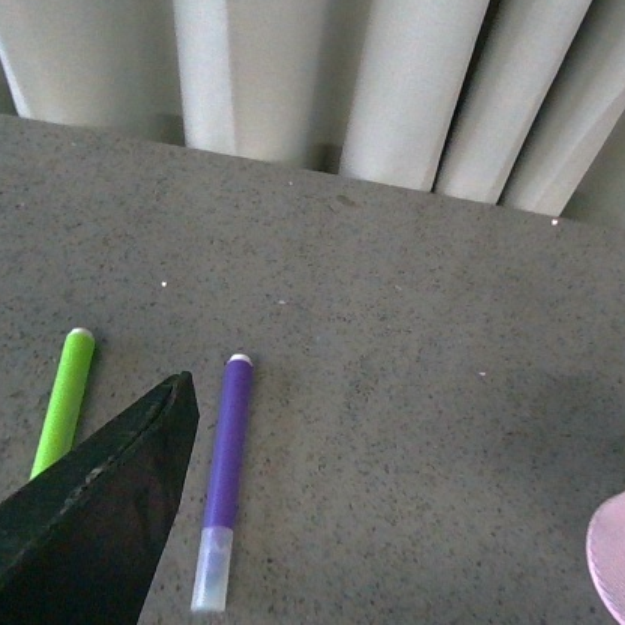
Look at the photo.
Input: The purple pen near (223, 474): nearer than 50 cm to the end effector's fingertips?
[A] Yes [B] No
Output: A
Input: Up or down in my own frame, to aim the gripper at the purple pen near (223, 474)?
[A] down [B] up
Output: A
